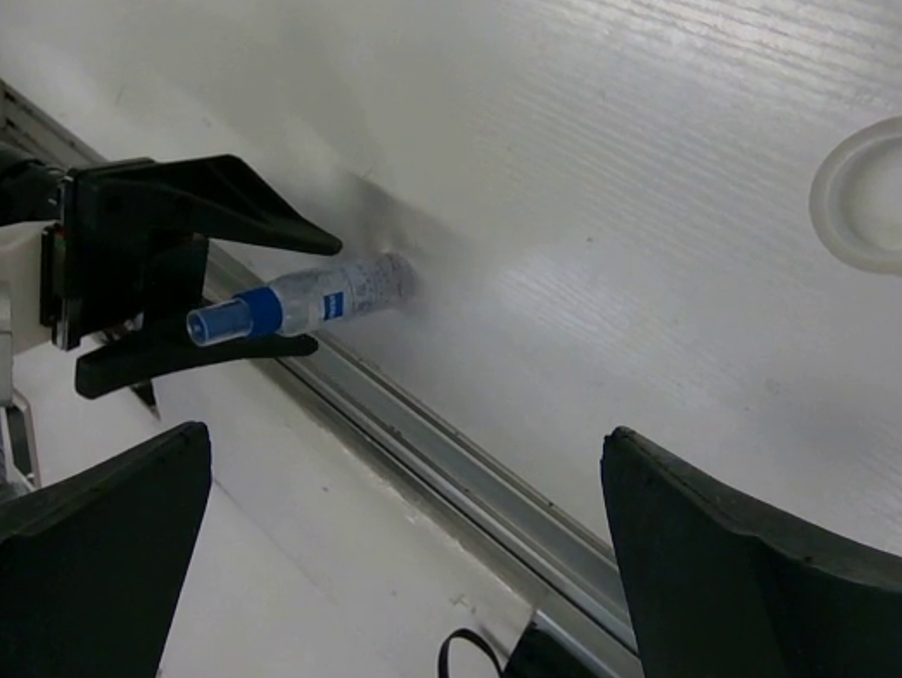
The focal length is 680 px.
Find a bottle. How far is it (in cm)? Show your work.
Position in the image: (301, 301)
Edges: (292, 274), (307, 332)
Size in pixels = √((307 − 292)² + (332 − 274)²) = 60 px
Actual size ≈ 3.0 cm
Distance from the camera = focal length × actual size ÷ size in pixels = 680 × 3.0 ÷ 60 = 34.0 cm
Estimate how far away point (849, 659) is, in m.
0.060
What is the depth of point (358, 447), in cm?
45.7
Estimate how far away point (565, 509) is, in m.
0.357
